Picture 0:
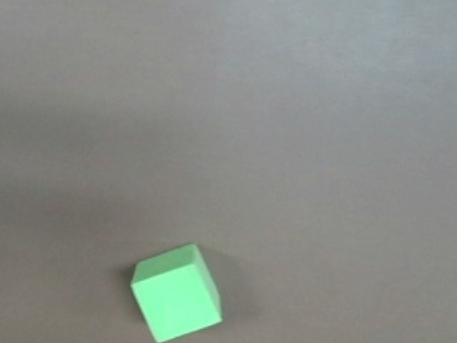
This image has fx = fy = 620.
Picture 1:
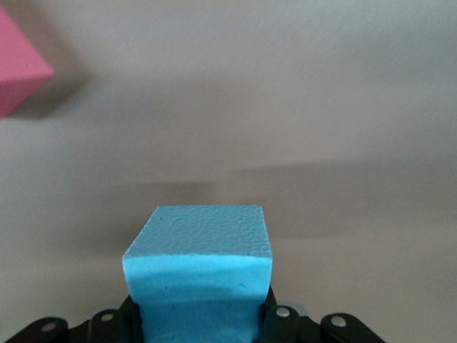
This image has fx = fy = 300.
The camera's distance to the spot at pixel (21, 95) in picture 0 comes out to 55.7 centimetres.
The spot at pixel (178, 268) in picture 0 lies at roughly 53.1 centimetres from the camera.
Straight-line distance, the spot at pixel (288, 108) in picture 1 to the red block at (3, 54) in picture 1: 18.3 centimetres.
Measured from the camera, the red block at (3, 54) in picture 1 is 17.8 centimetres away.
